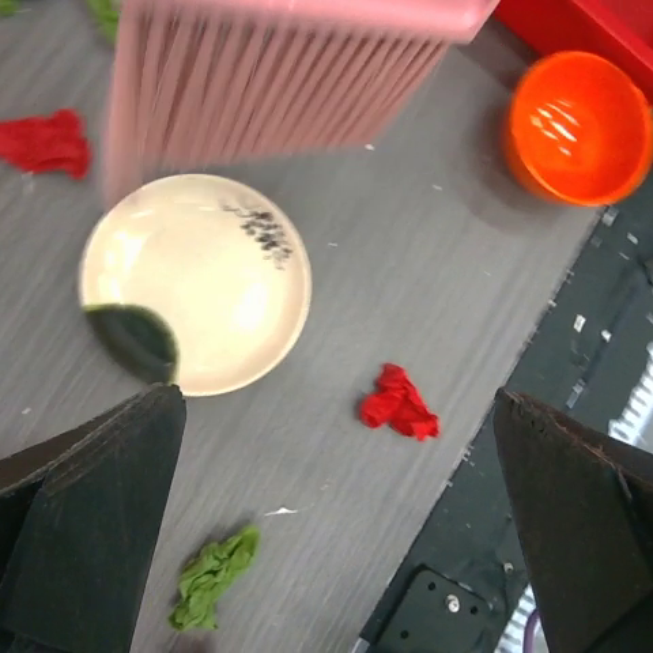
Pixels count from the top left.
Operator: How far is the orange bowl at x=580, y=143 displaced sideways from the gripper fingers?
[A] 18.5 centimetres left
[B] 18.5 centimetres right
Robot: B
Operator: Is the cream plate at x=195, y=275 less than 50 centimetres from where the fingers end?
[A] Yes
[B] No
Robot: A
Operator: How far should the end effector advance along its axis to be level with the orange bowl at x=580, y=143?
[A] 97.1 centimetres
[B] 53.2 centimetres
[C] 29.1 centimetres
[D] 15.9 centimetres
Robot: C
